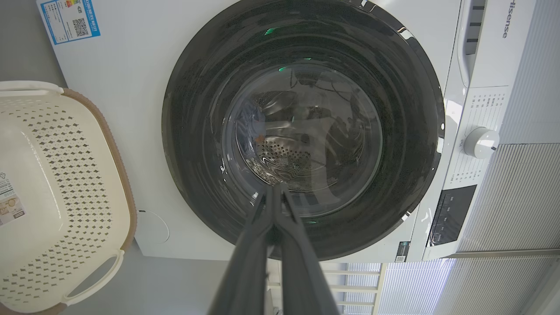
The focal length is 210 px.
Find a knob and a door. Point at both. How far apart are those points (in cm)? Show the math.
Knob: pixel (480, 141), depth ≈ 34.3 cm
Door: pixel (197, 131), depth ≈ 35.0 cm
Difference in the image plane ≈ 46.9 cm
Depth difference = 35.0 - 34.3 = 0.7 cm
Total distance = sqrt(difference in the image plane^2 + depth difference^2) = sqrt(46.9^2 + 0.7^2) = 46.9 cm
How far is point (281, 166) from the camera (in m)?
0.425
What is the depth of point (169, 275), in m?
0.683
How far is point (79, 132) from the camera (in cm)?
33.6
